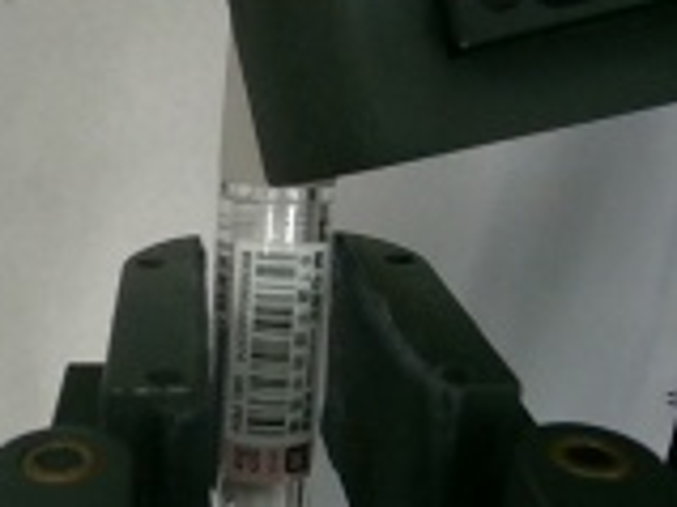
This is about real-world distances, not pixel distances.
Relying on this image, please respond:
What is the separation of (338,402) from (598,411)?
0.106 metres

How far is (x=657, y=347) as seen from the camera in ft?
0.648

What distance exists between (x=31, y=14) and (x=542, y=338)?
0.117m

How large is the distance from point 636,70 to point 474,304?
4.32 inches

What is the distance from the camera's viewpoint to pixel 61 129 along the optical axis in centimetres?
16.6

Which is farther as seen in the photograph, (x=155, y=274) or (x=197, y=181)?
(x=197, y=181)

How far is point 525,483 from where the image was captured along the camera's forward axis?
7.2 centimetres

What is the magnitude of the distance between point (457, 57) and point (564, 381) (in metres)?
0.124

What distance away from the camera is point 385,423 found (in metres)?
0.086

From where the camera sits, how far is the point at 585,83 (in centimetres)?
7.9

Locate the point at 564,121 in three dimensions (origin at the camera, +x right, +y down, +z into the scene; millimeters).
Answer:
(18, -11, 80)

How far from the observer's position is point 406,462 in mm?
81

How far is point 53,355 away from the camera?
0.160 m

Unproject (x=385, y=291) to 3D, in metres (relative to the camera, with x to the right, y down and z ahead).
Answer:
(0.004, 0.004, 0.094)

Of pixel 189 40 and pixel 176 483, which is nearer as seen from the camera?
pixel 176 483

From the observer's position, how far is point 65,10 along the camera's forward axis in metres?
0.170

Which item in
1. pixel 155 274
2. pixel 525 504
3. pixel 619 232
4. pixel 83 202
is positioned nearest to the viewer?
pixel 525 504

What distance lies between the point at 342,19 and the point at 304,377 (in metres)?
0.035

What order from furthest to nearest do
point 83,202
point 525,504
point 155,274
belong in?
1. point 83,202
2. point 155,274
3. point 525,504

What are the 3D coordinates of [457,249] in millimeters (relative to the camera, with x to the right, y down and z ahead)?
(22, -1, 187)

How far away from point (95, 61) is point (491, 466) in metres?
0.121

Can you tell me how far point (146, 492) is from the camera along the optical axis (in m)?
0.074
